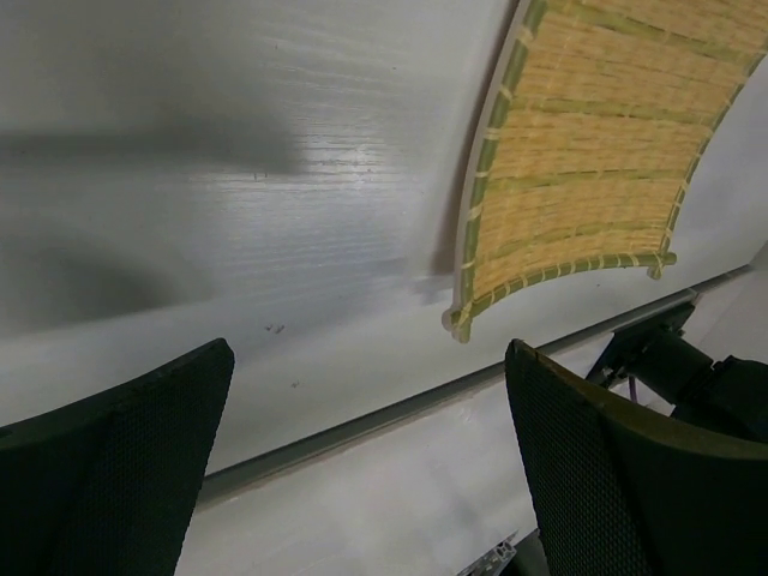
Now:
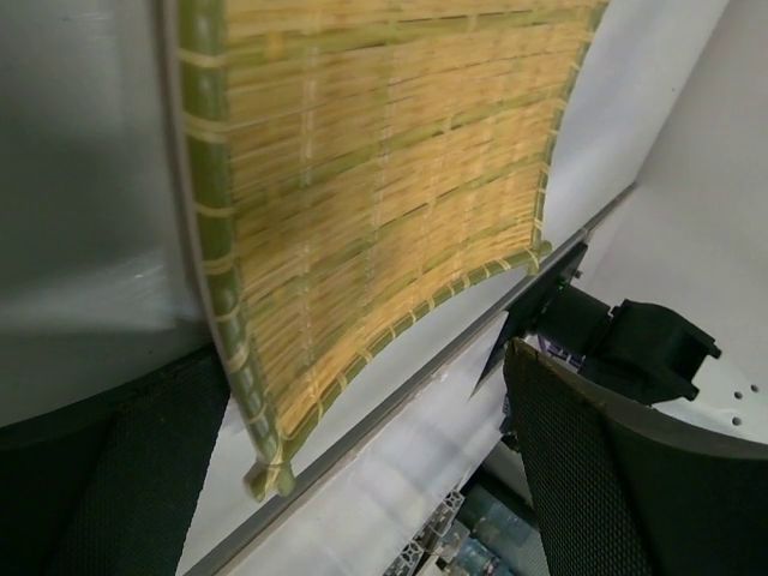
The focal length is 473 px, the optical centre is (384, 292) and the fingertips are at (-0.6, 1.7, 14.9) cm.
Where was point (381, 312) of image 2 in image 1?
[541, 251]
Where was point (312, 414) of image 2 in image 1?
[487, 297]
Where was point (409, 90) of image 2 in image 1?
[616, 71]
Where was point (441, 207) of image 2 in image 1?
[603, 181]
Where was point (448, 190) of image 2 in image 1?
[611, 169]
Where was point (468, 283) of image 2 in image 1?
[602, 265]
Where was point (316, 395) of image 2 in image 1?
[492, 285]
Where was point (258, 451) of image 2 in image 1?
[458, 296]
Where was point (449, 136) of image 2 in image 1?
[625, 121]
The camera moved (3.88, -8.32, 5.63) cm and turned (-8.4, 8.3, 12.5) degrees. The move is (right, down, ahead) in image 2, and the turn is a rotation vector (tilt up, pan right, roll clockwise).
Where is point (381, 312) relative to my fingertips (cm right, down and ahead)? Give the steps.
Match in image 1: (541, 251)
Lens distortion: small
Corrected for the turn = (541, 251) rotated by (8.4, -8.3, -12.5) degrees = (452, 157)
Disparity in y = 157 - 312 = -155 px
Pixels from centre = 157 - 292 = -135 px
Depth = (focal length * move down - pixels from centre * move ahead) / disparity = (473 * (-8.32) - (-135) * 5.63) / (-155) = (-3935.36 - (-760.05)) / (-155) = -3175.31 / (-155) = 20.5 cm
Right of the camera = (x - centre x) * depth / focal length = (381 - 384) * 20.5 / 473 = -0.1 cm
Down from the camera = (y - centre y) * depth / focal length = (312 - 292) * 20.5 / 473 = 0.9 cm
Offset = (right, down, depth) - fingertips = (-0.1, 0.9, 20.5) - (-0.6, 1.7, 14.9) = (0.5, -0.8, 5.6) cm
Would the fingertips close on that exact spot? no
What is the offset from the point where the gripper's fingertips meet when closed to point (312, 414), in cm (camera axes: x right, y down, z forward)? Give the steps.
Match in image 1: (487, 297)
Lens distortion: small
Corrected for the turn = (487, 297) rotated by (8.4, -8.3, -12.5) degrees = (409, 213)
Disparity in y = 213 - 414 = -201 px
Pixels from centre = 213 - 292 = -79 px
Depth = (focal length * move down - pixels from centre * move ahead) / disparity = (473 * (-8.32) - (-79) * 5.63) / (-201) = (-3935.36 - (-444.77)) / (-201) = -3490.59 / (-201) = 17.4 cm
Right of the camera = (x - centre x) * depth / focal length = (312 - 384) * 17.4 / 473 = -2.6 cm
Down from the camera = (y - centre y) * depth / focal length = (414 - 292) * 17.4 / 473 = 4.5 cm
Offset = (right, down, depth) - fingertips = (-2.6, 4.5, 17.4) - (-0.6, 1.7, 14.9) = (-2.0, 2.8, 2.5) cm
Would the fingertips close on that exact spot? no
